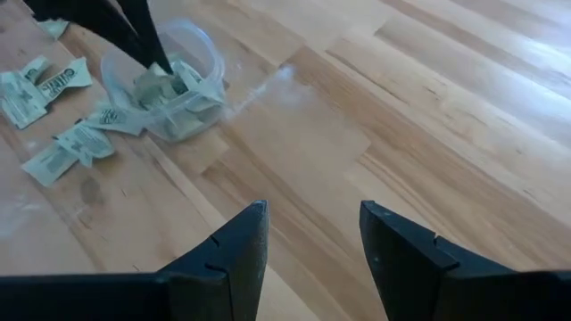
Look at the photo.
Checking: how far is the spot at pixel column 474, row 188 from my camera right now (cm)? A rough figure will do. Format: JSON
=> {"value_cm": 22}
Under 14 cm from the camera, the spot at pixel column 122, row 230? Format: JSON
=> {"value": false}
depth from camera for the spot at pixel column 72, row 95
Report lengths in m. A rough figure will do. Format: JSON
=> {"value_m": 0.29}
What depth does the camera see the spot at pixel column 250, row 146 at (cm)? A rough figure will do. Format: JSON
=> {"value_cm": 25}
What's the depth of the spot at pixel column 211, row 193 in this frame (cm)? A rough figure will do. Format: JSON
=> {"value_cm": 23}
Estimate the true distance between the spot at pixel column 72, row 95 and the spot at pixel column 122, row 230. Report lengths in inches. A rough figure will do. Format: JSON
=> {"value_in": 6}
